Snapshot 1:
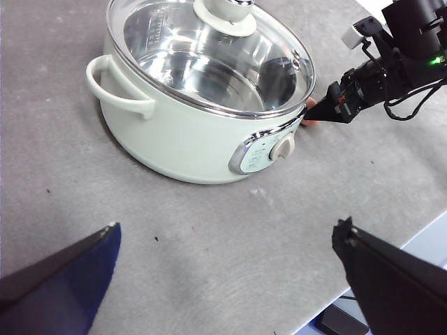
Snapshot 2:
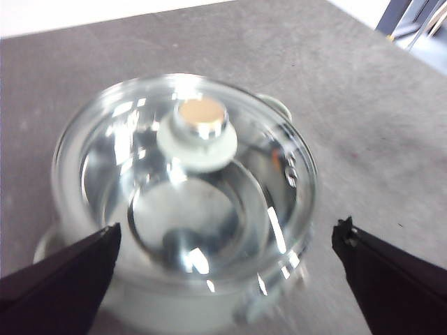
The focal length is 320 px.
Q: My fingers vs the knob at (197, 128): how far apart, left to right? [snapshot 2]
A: Left 25 millimetres.
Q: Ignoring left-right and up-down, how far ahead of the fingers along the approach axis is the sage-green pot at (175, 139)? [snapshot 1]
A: Approx. 191 millimetres.
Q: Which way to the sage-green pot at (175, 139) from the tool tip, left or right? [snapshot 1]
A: Left.
